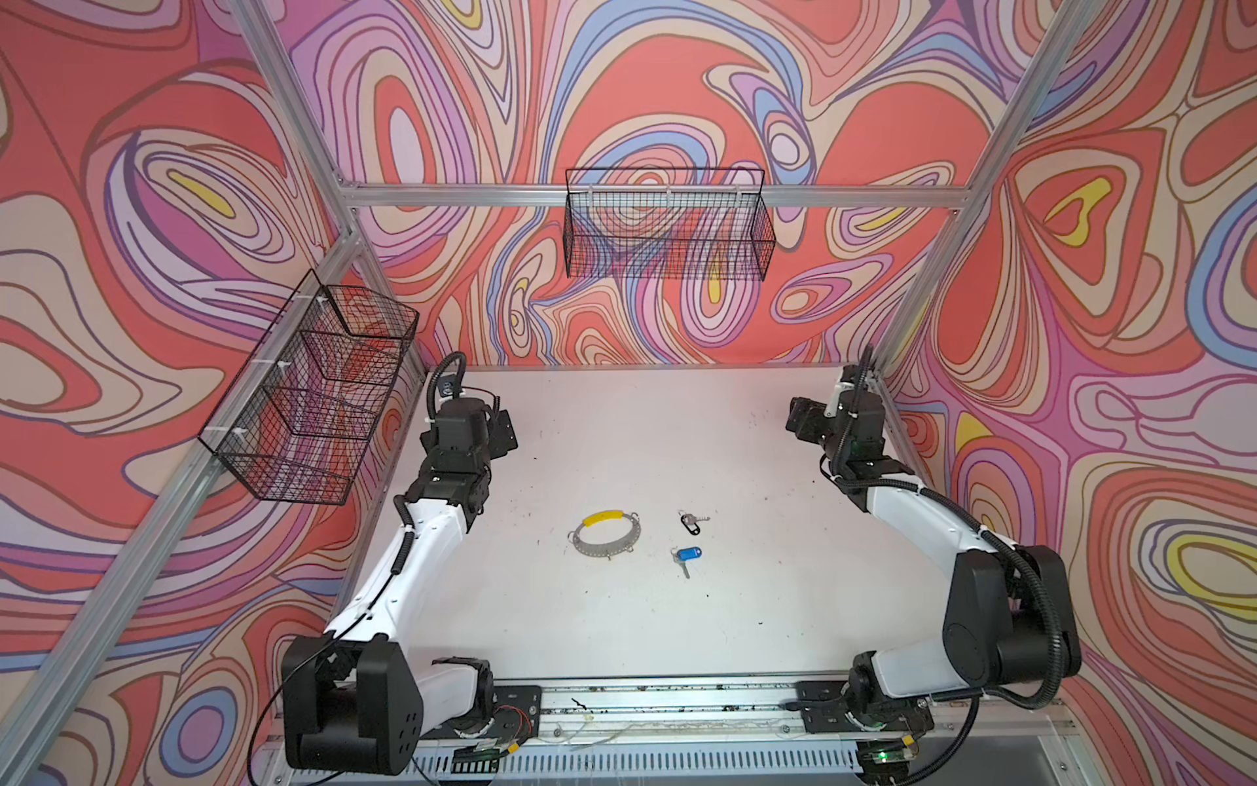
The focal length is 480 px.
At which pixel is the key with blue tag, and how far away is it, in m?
(693, 553), 0.918 m
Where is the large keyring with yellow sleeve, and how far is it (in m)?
(609, 549), 0.917 m
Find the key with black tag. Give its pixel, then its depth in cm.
(689, 519), 96.2 cm
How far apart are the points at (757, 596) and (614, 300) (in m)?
0.71
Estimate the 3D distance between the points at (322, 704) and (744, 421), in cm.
92.1
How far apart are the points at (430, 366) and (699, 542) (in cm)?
83.6
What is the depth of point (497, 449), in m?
0.77
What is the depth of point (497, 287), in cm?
110.6
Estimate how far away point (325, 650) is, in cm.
41.8
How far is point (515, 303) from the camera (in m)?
1.14
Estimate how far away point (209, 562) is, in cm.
63.8
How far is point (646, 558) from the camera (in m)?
0.91
